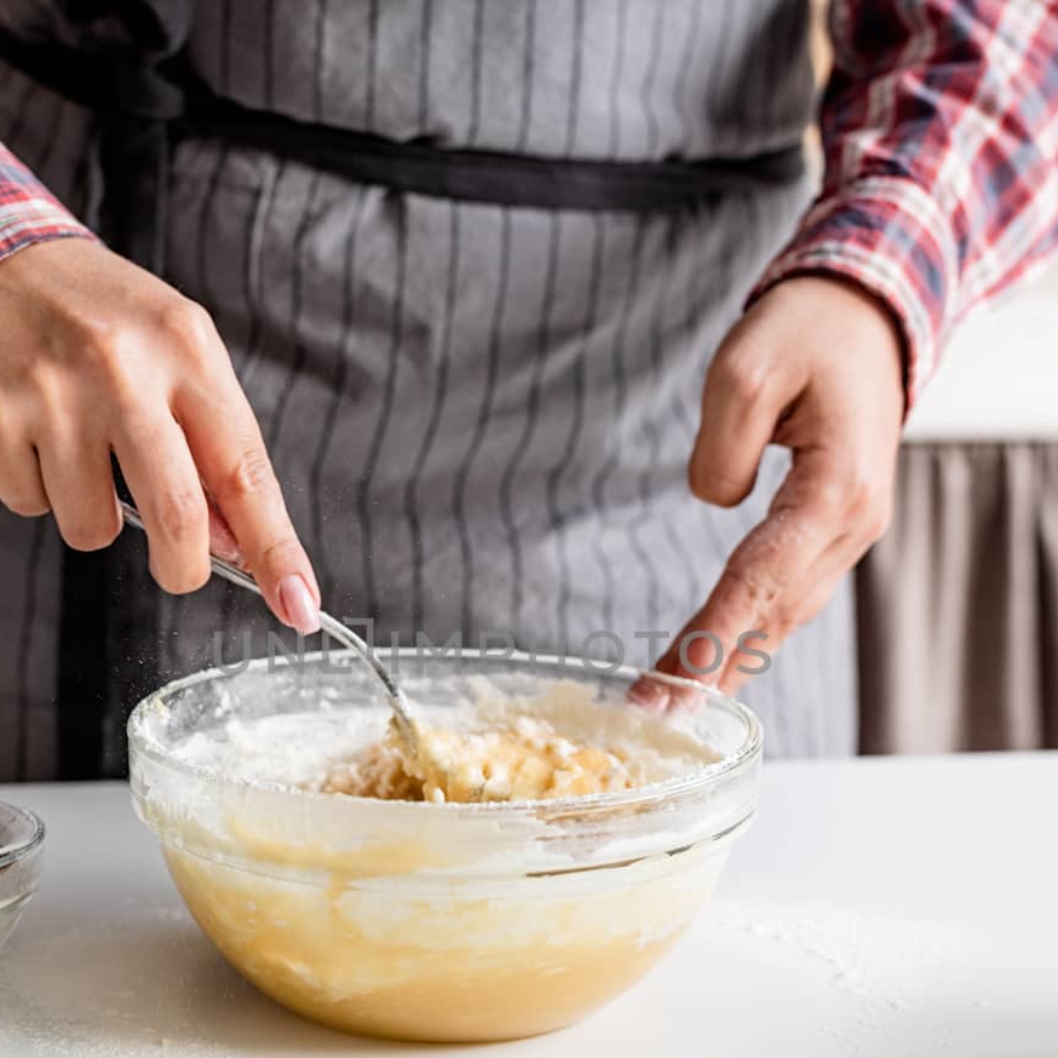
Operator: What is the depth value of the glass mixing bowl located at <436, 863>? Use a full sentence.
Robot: Relative to the camera, the glass mixing bowl located at <436, 863> sits at a depth of 1.043 metres.
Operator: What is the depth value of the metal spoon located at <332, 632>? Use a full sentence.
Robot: Relative to the camera, the metal spoon located at <332, 632> sits at a depth of 1.187 metres.
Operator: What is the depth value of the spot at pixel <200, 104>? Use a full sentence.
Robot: Relative to the camera, the spot at pixel <200, 104> sits at a depth of 1.431 metres.
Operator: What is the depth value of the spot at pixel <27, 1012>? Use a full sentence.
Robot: Relative to the camera, the spot at pixel <27, 1012> sits at a depth of 1.088 metres.
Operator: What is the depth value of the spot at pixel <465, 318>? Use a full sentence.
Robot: Relative to the camera, the spot at pixel <465, 318> sits at a depth of 1.456 metres.
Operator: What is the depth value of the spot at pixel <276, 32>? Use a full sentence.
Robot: Relative to the camera, the spot at pixel <276, 32> sits at a depth of 1.395 metres.
